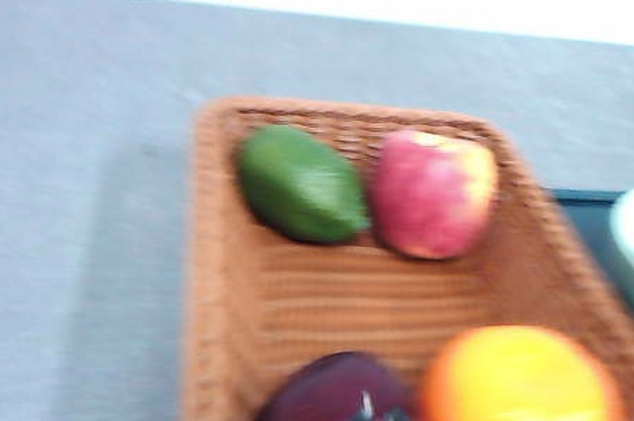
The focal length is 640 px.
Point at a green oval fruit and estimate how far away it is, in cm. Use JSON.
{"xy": [304, 187], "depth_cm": 35.0}
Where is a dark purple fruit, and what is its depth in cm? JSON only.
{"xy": [318, 411], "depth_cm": 22.4}
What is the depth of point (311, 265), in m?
0.369
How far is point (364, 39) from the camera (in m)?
0.659
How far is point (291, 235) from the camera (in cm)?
37.1
